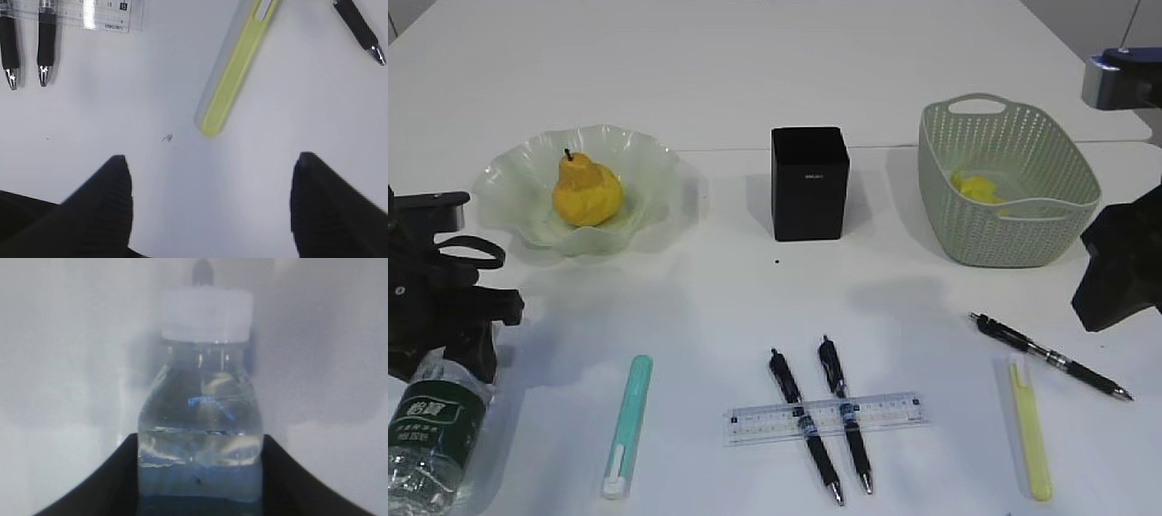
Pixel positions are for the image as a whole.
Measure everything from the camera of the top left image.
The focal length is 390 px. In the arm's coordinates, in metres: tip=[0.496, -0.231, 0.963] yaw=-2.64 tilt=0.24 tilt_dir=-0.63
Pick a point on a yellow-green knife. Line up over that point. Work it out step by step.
Yellow-green knife: pixel (243, 58)
Going straight down, the gripper lands at: (227, 69)
Offset right in the picture ≈ 0.012 m
Offset up in the picture ≈ 0.008 m
Picture right, in the arm's axes = (cos(yaw), sin(yaw)) = (cos(-2.64), sin(-2.64)) = (-0.877, -0.481)
Picture up, in the arm's axes = (-sin(yaw), cos(yaw)) = (0.481, -0.877)
Move = offset right · picture right + offset up · picture up = 0.012 · (-0.877, -0.481) + 0.008 · (0.481, -0.877) = (-0.007, -0.013) m
New position = tip + move = (0.496, -0.231) + (-0.007, -0.013) = (0.489, -0.244) m
Distance to move = √((-0.007)² + (-0.013)²) = 0.015 m
Lined up before the move (within 0.02 m)? 0.015 < 0.02, so yes
